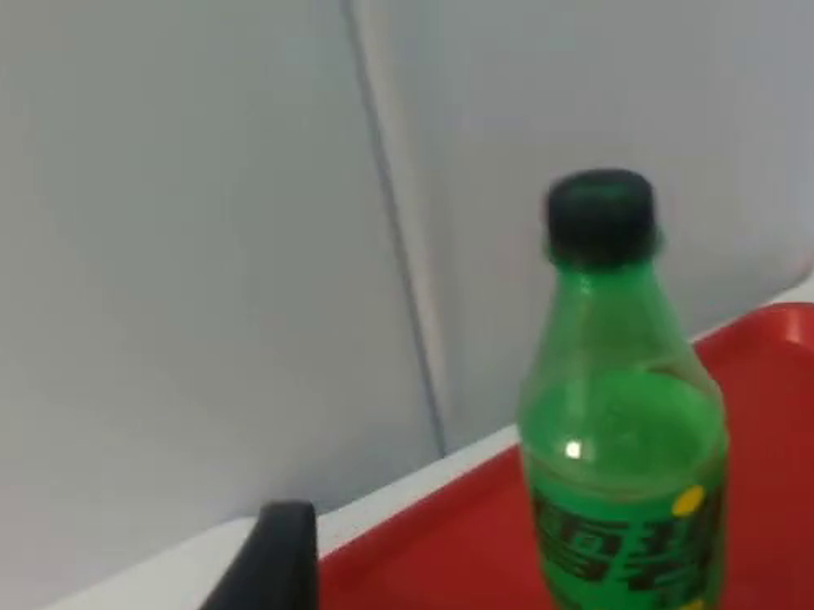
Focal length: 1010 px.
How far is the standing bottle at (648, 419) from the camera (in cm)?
28.9
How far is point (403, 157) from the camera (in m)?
0.490
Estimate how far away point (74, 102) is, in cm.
41.0
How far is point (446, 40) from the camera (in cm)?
47.0
